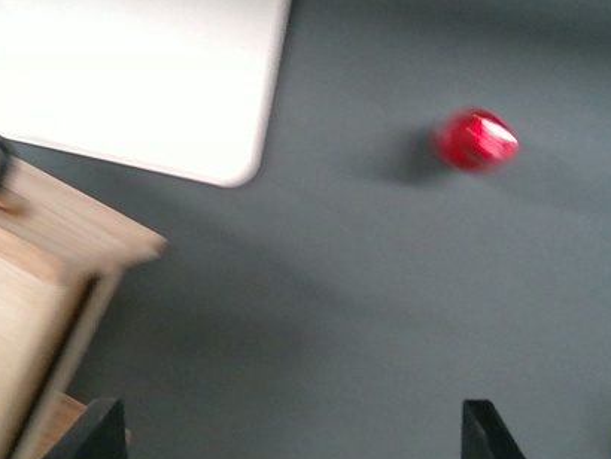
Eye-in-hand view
> Compute the depth of point (491, 300) in camera coordinates.
About 57.9 centimeters.
> Compute the depth of point (257, 322) in camera coordinates.
About 61.3 centimeters.
> Estimate the distance from the camera to point (277, 255).
About 60.0 centimeters.
> distance point (491, 300) and point (257, 322)
About 24.3 centimeters.
